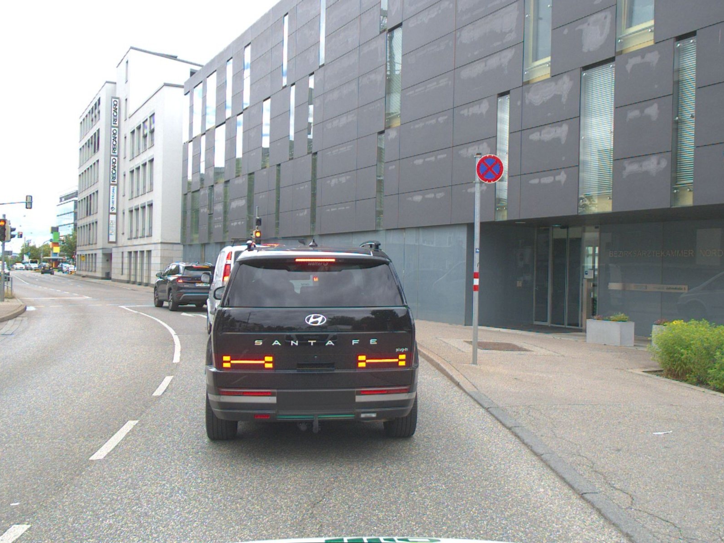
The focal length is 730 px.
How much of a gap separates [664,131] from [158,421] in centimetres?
1169

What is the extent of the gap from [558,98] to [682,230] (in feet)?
14.4

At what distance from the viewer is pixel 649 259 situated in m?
18.7

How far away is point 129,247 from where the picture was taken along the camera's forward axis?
66.0 metres

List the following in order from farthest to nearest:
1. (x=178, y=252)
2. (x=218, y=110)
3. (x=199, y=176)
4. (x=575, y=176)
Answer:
(x=178, y=252) > (x=199, y=176) > (x=218, y=110) > (x=575, y=176)

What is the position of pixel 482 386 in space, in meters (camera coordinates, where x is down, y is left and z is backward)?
(1.39, -1.53, -9.35)

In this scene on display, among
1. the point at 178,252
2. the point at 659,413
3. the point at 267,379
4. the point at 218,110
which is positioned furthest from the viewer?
the point at 178,252

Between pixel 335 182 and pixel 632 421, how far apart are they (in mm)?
21577

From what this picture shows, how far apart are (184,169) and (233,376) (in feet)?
147

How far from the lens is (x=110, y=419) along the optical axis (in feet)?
24.5

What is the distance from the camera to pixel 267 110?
3546cm

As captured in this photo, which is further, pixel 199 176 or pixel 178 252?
pixel 178 252

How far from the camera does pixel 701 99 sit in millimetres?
14067

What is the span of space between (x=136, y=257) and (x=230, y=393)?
61.0 metres

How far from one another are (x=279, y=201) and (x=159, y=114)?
2652cm

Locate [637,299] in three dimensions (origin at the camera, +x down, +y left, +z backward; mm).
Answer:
(688, -7098, -19005)

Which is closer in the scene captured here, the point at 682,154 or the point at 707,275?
the point at 682,154

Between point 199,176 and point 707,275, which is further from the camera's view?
point 199,176

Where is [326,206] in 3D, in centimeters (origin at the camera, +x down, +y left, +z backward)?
(-245, 144, -2890)

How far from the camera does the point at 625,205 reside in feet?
51.1

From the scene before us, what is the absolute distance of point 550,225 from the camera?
21.1 m

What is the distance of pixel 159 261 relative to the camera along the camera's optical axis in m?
55.0

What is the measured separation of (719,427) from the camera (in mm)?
7161
